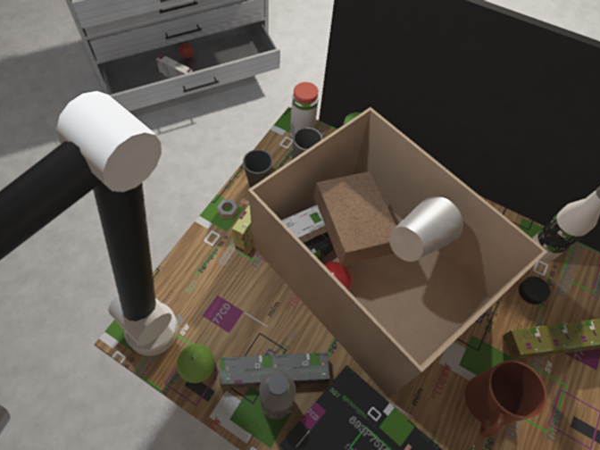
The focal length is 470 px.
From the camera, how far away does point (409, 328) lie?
93.9 cm

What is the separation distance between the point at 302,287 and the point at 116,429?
109.4cm

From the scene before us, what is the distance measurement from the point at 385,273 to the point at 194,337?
409 mm

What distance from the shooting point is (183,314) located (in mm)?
928

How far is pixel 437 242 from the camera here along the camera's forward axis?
2.648 feet

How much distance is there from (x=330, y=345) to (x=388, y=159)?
38.9 centimetres

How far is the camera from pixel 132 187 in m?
0.513

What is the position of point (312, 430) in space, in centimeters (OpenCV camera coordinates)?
(2.0, 34.2, 78.7)

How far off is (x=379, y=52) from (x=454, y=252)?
1.833 feet

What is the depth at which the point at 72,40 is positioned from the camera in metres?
2.488

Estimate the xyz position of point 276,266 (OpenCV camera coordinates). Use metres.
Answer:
(-0.048, 0.084, 0.957)

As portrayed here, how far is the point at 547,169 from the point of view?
1.234m

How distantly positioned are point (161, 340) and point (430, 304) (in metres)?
0.532

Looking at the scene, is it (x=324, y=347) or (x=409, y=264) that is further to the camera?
(x=409, y=264)

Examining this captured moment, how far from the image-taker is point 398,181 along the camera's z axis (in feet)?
3.239

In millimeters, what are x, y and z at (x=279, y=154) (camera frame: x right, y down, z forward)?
(-49, -168, 1133)

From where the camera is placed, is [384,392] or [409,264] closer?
[384,392]

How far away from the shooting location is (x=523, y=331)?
0.913 m

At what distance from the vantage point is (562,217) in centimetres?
92.9

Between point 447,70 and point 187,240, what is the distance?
736 millimetres
